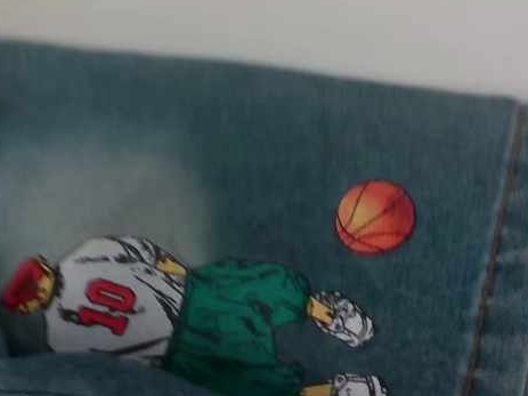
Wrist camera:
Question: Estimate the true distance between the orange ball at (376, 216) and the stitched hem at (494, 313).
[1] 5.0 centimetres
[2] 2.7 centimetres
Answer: 1

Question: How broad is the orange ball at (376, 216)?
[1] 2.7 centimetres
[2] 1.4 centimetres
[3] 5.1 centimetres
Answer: 1

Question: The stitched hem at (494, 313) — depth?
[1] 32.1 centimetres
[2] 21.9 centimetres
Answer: 2

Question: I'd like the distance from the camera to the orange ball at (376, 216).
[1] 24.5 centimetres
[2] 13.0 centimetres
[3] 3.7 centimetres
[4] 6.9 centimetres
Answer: 1

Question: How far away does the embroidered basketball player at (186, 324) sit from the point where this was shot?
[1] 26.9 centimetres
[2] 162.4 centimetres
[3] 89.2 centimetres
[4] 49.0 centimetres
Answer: 1

